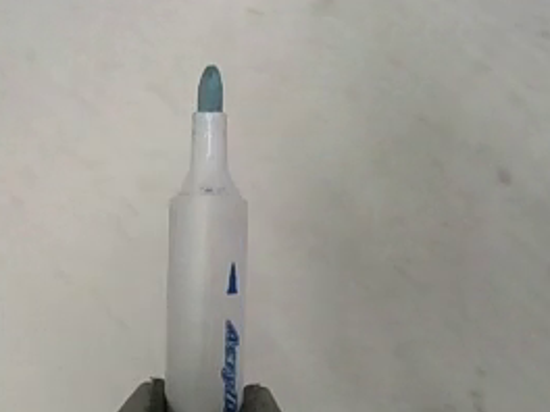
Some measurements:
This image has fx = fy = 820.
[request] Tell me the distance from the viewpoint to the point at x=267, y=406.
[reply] about 130 millimeters
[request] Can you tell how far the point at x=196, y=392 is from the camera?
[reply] about 125 millimeters
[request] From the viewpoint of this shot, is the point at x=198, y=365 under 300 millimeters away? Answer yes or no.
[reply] yes
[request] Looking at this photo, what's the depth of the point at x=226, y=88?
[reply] about 237 millimeters
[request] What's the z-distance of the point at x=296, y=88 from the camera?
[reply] about 228 millimeters
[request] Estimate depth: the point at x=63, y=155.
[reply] about 260 millimeters
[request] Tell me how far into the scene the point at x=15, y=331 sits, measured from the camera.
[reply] about 267 millimeters
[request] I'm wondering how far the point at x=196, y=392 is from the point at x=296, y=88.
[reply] about 121 millimeters
